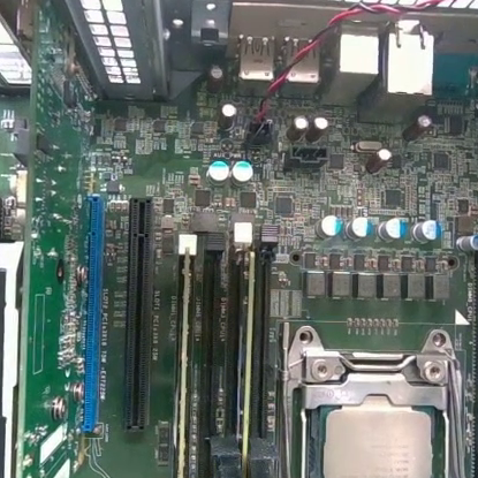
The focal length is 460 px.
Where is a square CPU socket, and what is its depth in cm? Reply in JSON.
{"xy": [378, 444], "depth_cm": 18.0}
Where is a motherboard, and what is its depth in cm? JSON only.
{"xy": [342, 183], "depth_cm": 18.9}
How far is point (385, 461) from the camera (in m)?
0.18
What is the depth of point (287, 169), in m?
0.19
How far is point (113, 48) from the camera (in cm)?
15.0
